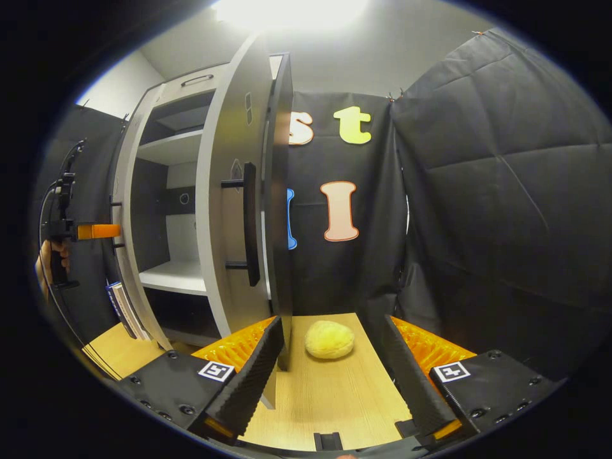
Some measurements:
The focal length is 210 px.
From the camera, how far is the spot at pixel (294, 279)?
A. 910 millimetres
B. 1752 millimetres
C. 473 millimetres
=> A
How far is the spot at pixel (317, 356) from me, looking through this camera?
A. 348 millimetres
B. 538 millimetres
=> B
depth from camera for the spot at pixel (238, 200)
A. 267 millimetres
B. 160 millimetres
=> A
